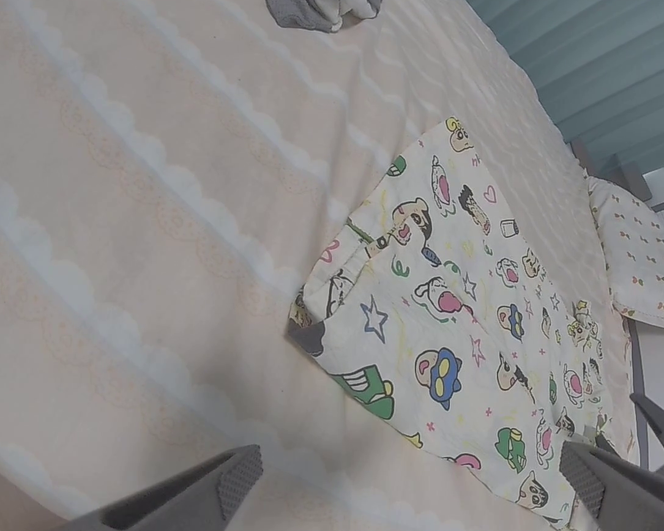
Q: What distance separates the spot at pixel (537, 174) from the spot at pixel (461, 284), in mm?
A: About 479 mm
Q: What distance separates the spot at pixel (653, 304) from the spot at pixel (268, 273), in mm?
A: About 1066 mm
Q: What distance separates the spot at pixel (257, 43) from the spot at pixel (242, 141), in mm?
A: About 115 mm
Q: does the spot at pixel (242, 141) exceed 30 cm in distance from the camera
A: Nope
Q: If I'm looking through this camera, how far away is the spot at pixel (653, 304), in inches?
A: About 24.5 in
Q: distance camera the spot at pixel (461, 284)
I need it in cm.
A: About 27.7 cm
